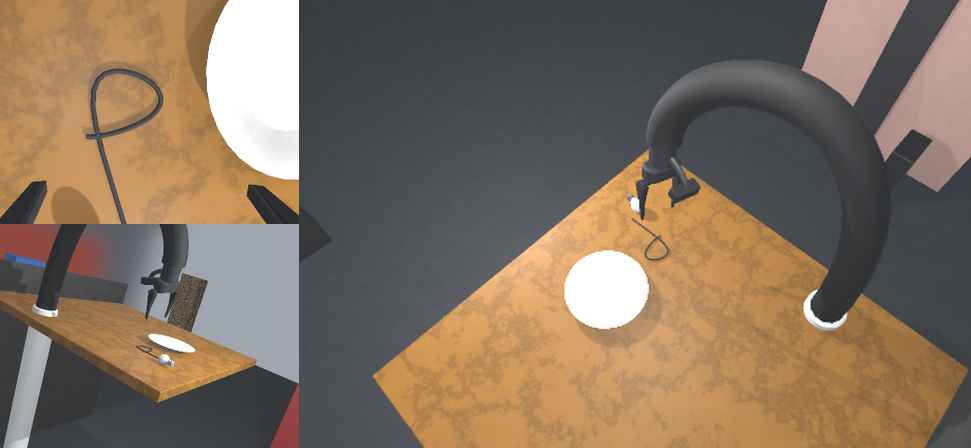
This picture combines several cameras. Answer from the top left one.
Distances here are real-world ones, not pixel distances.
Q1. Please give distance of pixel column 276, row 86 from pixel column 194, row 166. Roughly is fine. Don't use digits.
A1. Four inches

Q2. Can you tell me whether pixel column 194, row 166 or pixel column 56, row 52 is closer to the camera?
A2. Pixel column 56, row 52

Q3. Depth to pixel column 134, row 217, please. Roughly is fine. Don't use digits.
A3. Nine inches

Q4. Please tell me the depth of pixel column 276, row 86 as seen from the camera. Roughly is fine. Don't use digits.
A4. Ten inches

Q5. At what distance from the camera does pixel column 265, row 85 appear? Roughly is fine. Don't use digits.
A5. Ten inches

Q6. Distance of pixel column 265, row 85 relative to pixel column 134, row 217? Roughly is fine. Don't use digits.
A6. Six inches

